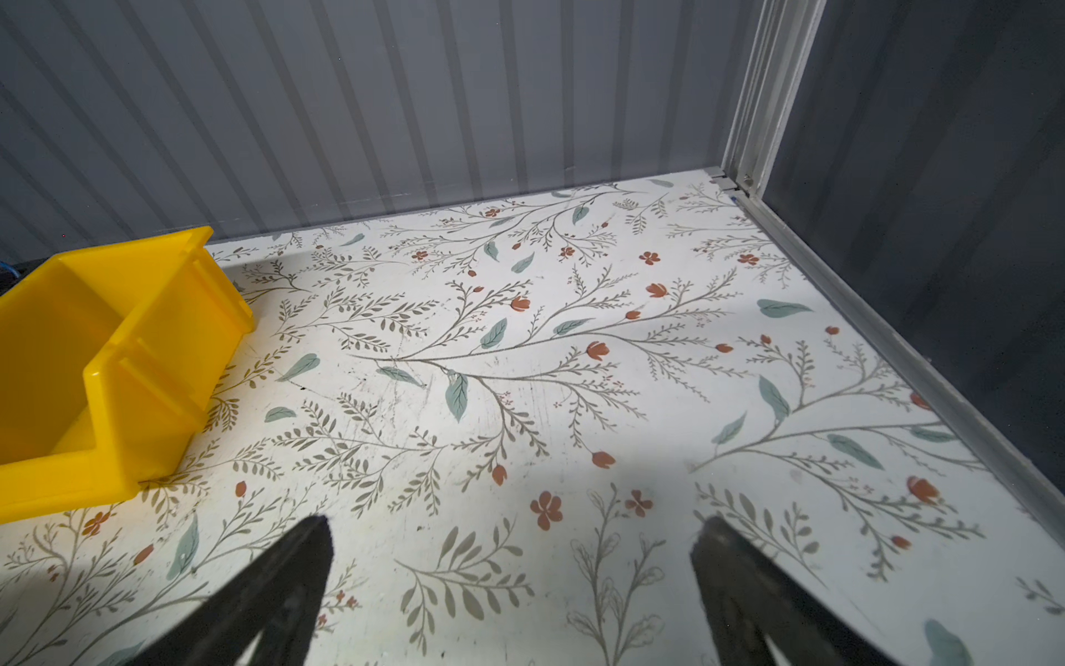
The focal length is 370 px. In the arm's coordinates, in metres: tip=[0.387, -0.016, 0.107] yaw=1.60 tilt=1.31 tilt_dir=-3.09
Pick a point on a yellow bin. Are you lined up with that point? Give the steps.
Yellow bin: at (172, 357)
Spot straight below the gripper: (533, 630)
Gap right in the image ≈ -0.220 m
Gap up in the image ≈ 0.130 m
Image right, in the arm's axes = (cos(yaw), sin(yaw)) = (cos(1.60), sin(1.60)) = (-0.029, 1.000)
Image up, in the arm's axes = (-sin(yaw), cos(yaw)) = (-1.000, -0.029)
Move = gap right · image right + gap up · image up = -0.220 · (-0.029, 1.000) + 0.130 · (-1.000, -0.029) = (-0.124, -0.224) m
Goal = tip + move = (0.387, -0.016) + (-0.124, -0.224) = (0.263, -0.240) m
Distance to move = √((-0.124)² + (-0.224)²) = 0.256 m
Lined up (within 0.02 m)? 0.256 ≥ 0.02, so no
